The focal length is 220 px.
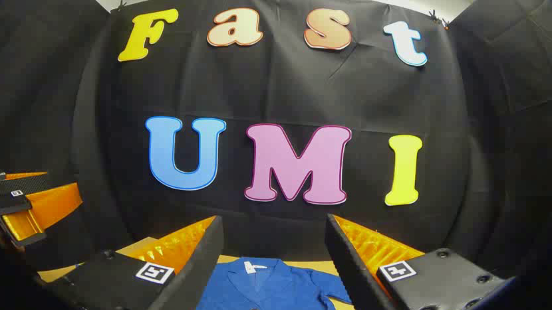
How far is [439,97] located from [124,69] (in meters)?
1.452

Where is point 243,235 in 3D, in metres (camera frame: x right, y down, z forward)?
(-0.127, 0.368, 0.788)

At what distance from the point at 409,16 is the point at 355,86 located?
0.722 m

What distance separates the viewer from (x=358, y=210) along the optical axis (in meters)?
0.735

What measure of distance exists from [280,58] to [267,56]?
0.181 feet

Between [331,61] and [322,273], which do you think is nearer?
[322,273]

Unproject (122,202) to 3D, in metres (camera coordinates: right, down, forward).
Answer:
(-0.660, 0.266, 0.727)

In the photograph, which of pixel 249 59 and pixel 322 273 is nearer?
pixel 322 273

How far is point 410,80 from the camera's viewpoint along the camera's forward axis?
0.739m

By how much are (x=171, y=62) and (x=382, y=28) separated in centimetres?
102.2

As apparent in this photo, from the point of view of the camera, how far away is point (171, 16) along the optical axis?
743 millimetres

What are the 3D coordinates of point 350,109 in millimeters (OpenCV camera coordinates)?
(278, -184, 740)

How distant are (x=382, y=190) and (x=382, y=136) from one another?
9.21 inches

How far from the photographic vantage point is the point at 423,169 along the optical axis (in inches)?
28.27

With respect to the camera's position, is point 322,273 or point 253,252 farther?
point 253,252

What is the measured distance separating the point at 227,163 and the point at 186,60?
525mm

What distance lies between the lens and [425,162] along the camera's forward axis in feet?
2.356

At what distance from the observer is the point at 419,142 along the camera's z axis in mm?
722

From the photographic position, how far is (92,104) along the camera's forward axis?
0.627 m

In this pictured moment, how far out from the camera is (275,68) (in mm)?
754

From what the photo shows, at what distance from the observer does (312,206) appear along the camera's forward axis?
0.747 m
